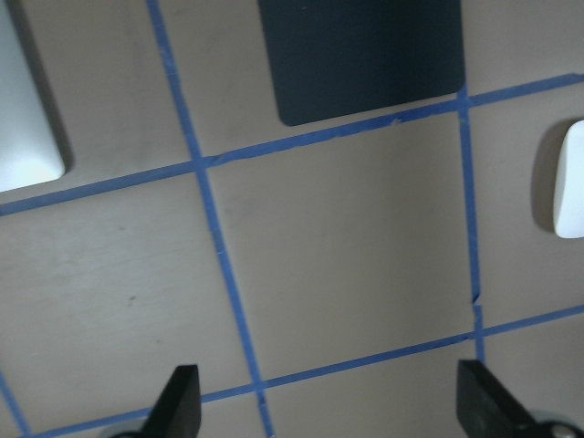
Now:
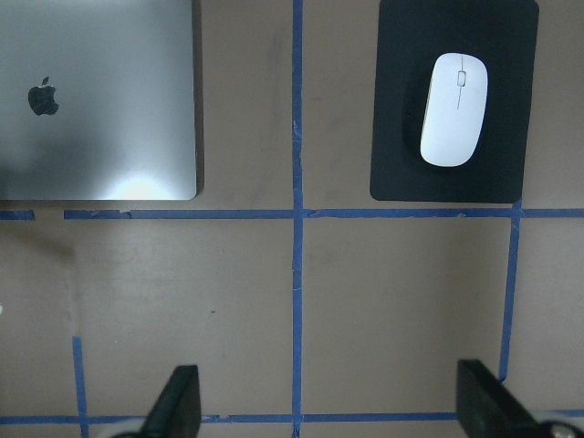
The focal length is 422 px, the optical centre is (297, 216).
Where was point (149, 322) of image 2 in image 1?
[64, 325]
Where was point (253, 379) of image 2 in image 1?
[201, 357]
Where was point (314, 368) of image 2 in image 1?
[266, 331]
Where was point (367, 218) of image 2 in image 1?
[283, 151]
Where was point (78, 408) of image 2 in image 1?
[20, 429]
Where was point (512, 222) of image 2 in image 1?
[459, 115]
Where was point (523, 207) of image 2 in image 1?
[469, 94]
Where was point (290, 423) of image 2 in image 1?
[253, 393]
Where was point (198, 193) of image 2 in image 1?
[68, 168]
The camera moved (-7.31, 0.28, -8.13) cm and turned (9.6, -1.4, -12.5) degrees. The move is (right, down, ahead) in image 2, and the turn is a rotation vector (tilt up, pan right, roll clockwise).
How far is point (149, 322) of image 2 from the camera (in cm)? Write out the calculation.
Same point in image 1: (64, 325)
Lens distortion: small
With the camera's turn undone = (64, 325) rotated by (-9.6, 1.4, 12.5) degrees = (40, 346)
Parallax in x = 40 - 149 = -109 px
Pixels from centre = 40 - 297 = -257 px
Depth = (focal length * move right - pixels from centre * move ahead) / parallax = (422 * (-7.31) - (-257) * (-8.13)) / (-109) = (-3084.82 - 2089.41) / (-109) = -5174.23 / (-109) = 47.5 cm
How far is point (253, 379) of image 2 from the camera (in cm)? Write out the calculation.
Same point in image 1: (201, 357)
Lens distortion: small
With the camera's turn undone = (201, 357) rotated by (-9.6, 1.4, 12.5) degrees = (168, 414)
Parallax in x = 168 - 253 = -85 px
Pixels from centre = 168 - 297 = -129 px
Depth = (focal length * move right - pixels from centre * move ahead) / parallax = (422 * (-7.31) - (-129) * (-8.13)) / (-85) = (-3084.82 - 1048.77) / (-85) = -4133.59 / (-85) = 48.6 cm
